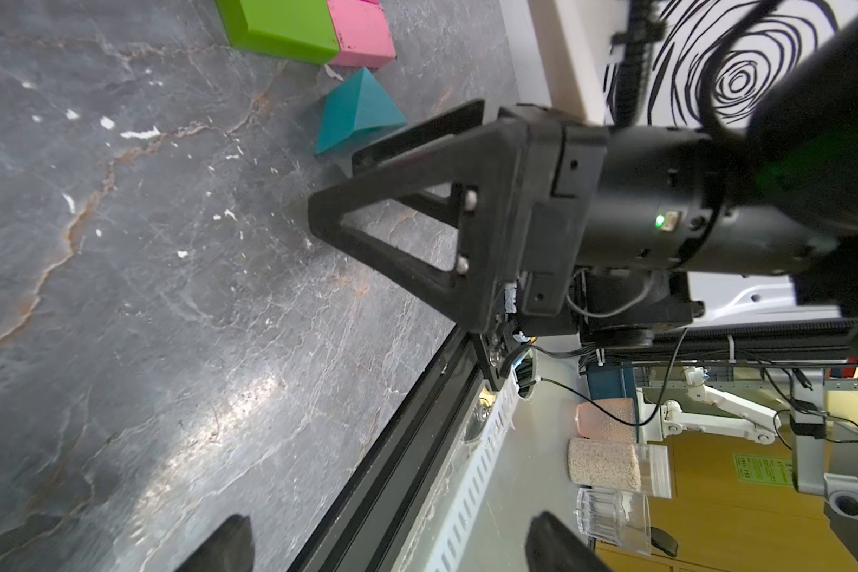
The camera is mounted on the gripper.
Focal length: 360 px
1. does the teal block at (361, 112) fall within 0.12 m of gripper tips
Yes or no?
No.
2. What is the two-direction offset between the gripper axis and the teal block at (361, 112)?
0.014 m to the left and 0.094 m up.
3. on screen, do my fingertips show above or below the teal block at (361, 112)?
Below.
